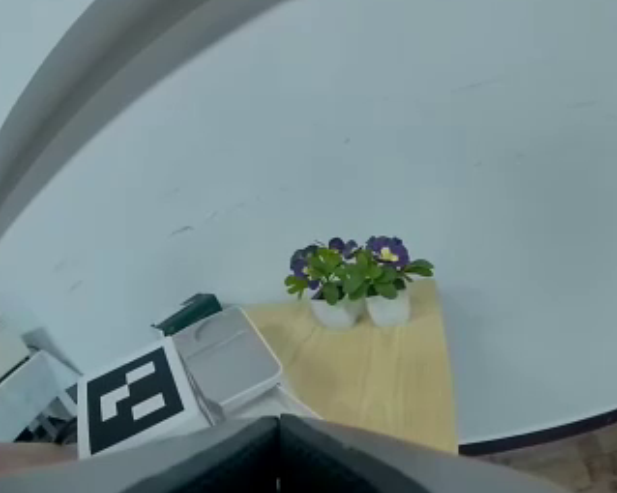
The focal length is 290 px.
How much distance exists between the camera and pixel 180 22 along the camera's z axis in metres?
0.510

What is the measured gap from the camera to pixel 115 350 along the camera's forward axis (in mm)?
976

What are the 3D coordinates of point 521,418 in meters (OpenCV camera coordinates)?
(0.637, 0.484, 0.675)

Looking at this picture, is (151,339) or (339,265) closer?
(339,265)

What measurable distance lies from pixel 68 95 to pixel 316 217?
2.489 ft

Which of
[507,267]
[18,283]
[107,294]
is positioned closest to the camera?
[507,267]

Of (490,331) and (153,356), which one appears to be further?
(490,331)

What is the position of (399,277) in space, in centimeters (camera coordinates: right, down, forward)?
(12.8, 4.2, 40.4)

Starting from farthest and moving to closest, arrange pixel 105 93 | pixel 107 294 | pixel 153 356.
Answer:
pixel 107 294 > pixel 105 93 > pixel 153 356

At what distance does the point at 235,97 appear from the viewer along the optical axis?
55.5 centimetres

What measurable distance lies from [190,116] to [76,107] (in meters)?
0.389

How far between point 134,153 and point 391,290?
0.669 metres

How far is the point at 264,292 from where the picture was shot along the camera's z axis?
0.707 m

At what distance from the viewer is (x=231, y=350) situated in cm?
39.3

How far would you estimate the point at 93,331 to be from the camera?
0.968 meters

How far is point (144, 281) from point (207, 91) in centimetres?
56.5

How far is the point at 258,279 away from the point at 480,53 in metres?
0.654

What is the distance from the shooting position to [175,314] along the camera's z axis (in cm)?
61.3

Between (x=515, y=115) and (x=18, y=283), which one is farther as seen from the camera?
(x=18, y=283)

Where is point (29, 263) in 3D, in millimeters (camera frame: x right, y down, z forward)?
(-1179, 47, 932)

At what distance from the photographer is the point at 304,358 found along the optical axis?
45.4 centimetres

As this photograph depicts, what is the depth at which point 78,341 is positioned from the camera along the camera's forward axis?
1.036m

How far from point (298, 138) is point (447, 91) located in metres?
0.287
